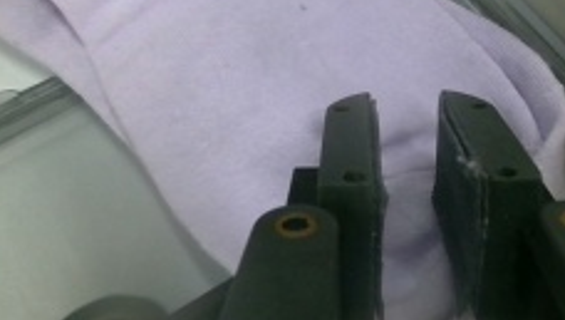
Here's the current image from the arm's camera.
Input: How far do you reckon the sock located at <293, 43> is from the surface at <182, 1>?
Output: 3.4 cm
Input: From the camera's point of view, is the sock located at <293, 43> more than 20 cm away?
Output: no
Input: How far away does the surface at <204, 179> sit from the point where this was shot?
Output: 10.7 cm
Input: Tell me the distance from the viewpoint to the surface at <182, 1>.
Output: 13.6 cm
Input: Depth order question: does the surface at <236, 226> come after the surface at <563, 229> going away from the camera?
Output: yes
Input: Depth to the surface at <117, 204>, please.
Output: 14.2 cm
